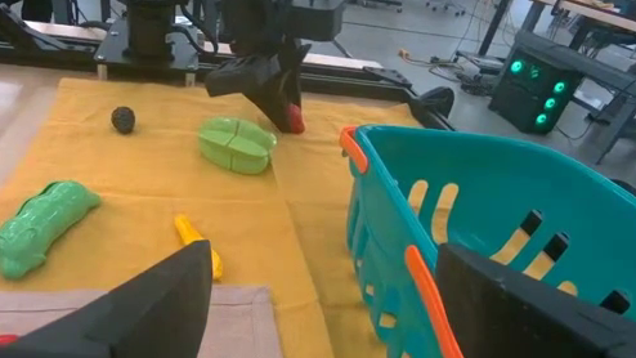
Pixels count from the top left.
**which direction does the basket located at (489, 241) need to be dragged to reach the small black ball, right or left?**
left

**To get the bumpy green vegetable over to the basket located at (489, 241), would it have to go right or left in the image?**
right

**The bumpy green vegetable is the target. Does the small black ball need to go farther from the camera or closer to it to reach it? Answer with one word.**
closer

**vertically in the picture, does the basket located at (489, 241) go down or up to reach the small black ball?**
up

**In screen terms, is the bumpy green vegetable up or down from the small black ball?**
down

